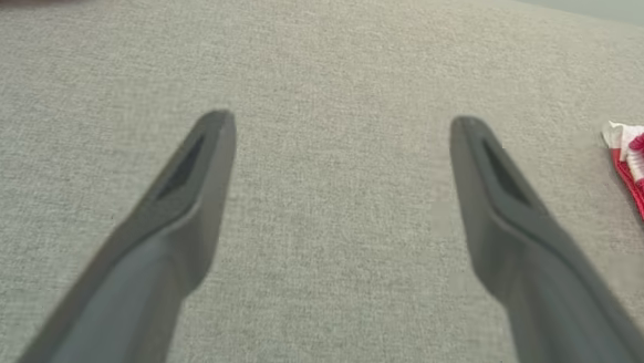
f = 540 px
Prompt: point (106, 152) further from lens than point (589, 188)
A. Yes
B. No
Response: B

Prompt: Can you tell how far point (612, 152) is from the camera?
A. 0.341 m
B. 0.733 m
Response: A

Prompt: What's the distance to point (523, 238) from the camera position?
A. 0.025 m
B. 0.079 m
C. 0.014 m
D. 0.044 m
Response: B

